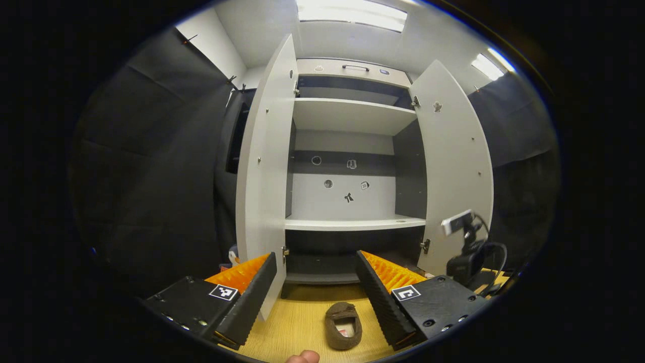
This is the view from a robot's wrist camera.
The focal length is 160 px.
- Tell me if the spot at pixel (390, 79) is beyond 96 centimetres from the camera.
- no
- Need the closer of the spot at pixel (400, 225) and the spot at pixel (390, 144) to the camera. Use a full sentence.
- Comparing the spot at pixel (400, 225) with the spot at pixel (390, 144), the nearer to the camera is the spot at pixel (400, 225).
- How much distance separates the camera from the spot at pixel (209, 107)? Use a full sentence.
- From the lens, the spot at pixel (209, 107) is about 65.0 centimetres away.
